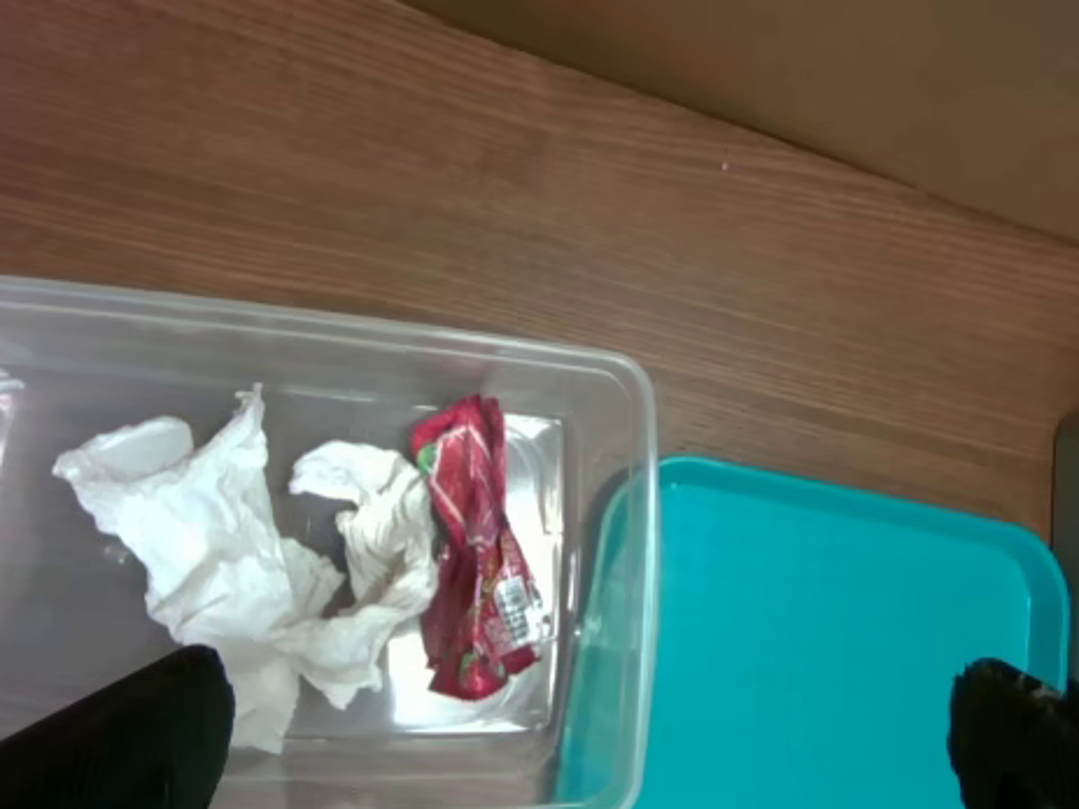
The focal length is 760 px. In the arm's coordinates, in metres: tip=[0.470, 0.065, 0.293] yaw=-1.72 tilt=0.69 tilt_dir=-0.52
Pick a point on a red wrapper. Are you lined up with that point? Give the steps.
Red wrapper: at (481, 621)
Going straight down, the gripper lands at: (429, 592)
Error right in the image ≈ 0.024 m
Error up in the image ≈ -0.014 m
Image right, in the arm's axes = (cos(yaw), sin(yaw)) = (cos(-1.72), sin(-1.72)) = (-0.149, -0.989)
Image up, in the arm's axes = (-sin(yaw), cos(yaw)) = (0.989, -0.149)
Move = error right × image right + error up × image up = 0.024 × (-0.149, -0.989) + (-0.014) × (0.989, -0.149) = (-0.017, -0.022) m
Goal = tip + move = (0.470, 0.065) + (-0.017, -0.022) = (0.453, 0.043) m
Length of the move = √((-0.017)² + (-0.022)²) = 0.028 m
Lined up (within 0.02 m)? 0.028 ≥ 0.02, so no
